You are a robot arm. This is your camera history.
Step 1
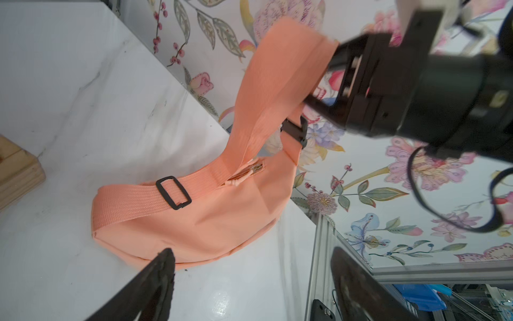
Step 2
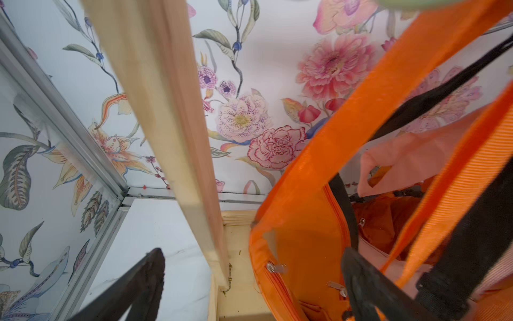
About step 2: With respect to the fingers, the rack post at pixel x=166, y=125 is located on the left.
